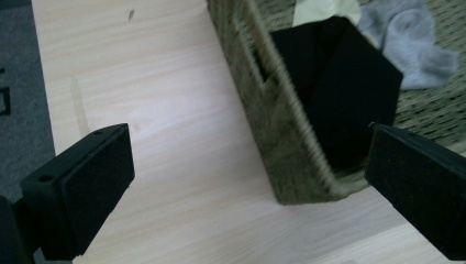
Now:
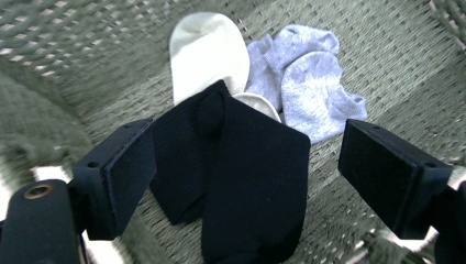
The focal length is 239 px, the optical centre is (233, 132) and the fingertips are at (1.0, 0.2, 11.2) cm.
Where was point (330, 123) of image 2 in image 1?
[419, 74]
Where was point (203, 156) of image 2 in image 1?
[317, 58]
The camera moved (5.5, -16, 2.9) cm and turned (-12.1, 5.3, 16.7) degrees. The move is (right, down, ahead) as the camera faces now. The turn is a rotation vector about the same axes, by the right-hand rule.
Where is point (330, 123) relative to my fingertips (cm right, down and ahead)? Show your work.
Match in image 1: (419, 74)
Lens distortion: small
Corrected for the turn = (419, 74) rotated by (12.1, -5.3, -16.7) degrees = (370, -28)
Parallax in y = -28 − 123 = -151 px
Pixels from centre = -28 − 132 = -160 px
Depth = (focal length × move down − pixels from centre × move ahead) ÷ parallax = (239 × (-16) − (-160) × 2.9) ÷ (-151) = (-3824 − (-464)) ÷ (-151) = -3360 ÷ (-151) = 22.3 cm
Right of the camera = (x − centre x) × depth ÷ focal length = (330 − 233) × 22.3 ÷ 239 = 9.1 cm
Down from the camera = (y − centre y) × depth ÷ focal length = (123 − 132) × 22.3 ÷ 239 = -0.8 cm
From the fingertips = (right, down, depth) − fingertips = (9.1, -0.8, 22.3) − (1.0, 0.2, 11.2) = (8.1, -1.0, 11.1) cm
Between the fingers? no
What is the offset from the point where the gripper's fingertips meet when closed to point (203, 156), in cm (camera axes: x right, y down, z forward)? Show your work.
Match in image 1: (317, 58)
Lens distortion: small
Corrected for the turn = (317, 58) rotated by (12.1, -5.3, -16.7) degrees = (266, -19)
Parallax in y = -19 − 156 = -175 px
Pixels from centre = -19 − 132 = -151 px
Depth = (focal length × move down − pixels from centre × move ahead) ÷ parallax = (239 × (-16) − (-151) × 2.9) ÷ (-175) = (-3824 − (-437.9)) ÷ (-175) = -3386.1 ÷ (-175) = 19.3 cm
Right of the camera = (x − centre x) × depth ÷ focal length = (203 − 233) × 19.3 ÷ 239 = -2.4 cm
Down from the camera = (y − centre y) × depth ÷ focal length = (156 − 132) × 19.3 ÷ 239 = 1.9 cm
From the fingertips = (right, down, depth) − fingertips = (-2.4, 1.9, 19.3) − (1.0, 0.2, 11.2) = (-3.4, 1.7, 8.1) cm
Between the fingers? no
